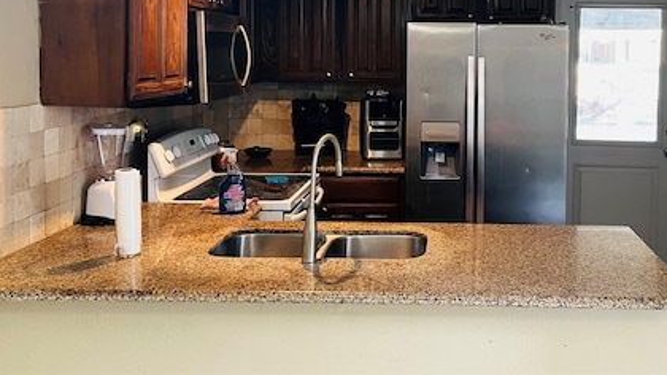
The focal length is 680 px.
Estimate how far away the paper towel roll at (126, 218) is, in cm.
207.2
